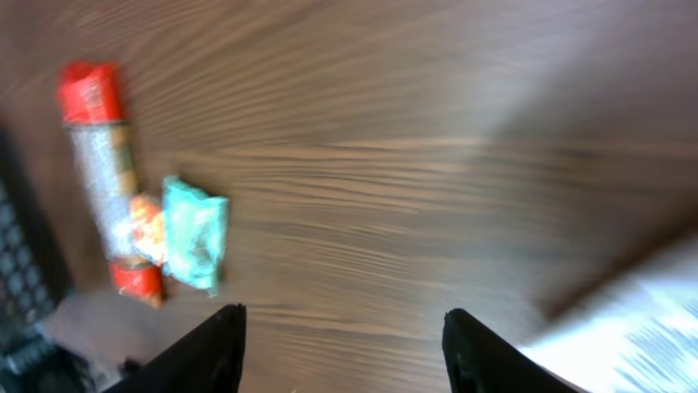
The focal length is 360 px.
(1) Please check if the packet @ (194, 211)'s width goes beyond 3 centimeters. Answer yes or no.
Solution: yes
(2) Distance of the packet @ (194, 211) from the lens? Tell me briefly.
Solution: Around 35.9 centimeters.
